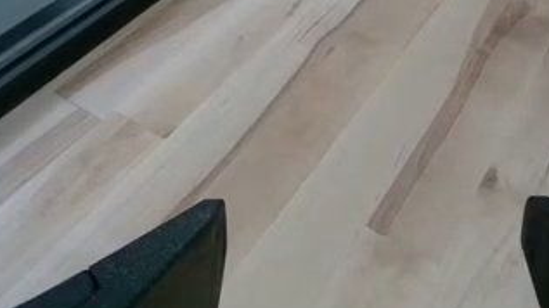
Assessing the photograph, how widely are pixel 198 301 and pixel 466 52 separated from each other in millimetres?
352

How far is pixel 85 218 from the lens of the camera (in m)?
0.319

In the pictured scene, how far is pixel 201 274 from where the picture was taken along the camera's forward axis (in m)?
0.093

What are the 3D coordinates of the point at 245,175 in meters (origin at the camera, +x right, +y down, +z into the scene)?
(-0.016, 0.012, 0.333)

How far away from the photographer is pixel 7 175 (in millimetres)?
340

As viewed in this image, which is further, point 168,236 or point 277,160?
point 277,160

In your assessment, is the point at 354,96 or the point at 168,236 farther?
the point at 354,96

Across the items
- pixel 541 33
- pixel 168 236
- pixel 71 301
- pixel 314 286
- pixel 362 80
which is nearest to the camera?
pixel 71 301

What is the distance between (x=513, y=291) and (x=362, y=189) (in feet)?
0.318

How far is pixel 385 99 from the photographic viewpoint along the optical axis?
368mm

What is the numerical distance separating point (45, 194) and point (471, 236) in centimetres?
23.9

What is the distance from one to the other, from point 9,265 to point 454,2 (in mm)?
355

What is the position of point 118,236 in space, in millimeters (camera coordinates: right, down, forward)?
(-82, 44, 312)

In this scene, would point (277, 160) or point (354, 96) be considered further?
point (354, 96)

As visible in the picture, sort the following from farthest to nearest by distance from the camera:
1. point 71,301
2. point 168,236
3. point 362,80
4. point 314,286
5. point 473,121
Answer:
point 362,80 > point 473,121 > point 314,286 > point 168,236 > point 71,301

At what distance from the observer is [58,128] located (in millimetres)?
361

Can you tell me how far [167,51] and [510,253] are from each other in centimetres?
26.2

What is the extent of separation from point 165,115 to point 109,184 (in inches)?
2.31

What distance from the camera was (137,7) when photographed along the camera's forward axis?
0.425m

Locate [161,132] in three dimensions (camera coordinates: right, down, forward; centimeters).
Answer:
(-6.9, -1.4, 35.6)

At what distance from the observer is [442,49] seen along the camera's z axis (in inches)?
15.65

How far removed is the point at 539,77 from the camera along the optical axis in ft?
1.236

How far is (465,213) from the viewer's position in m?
0.311
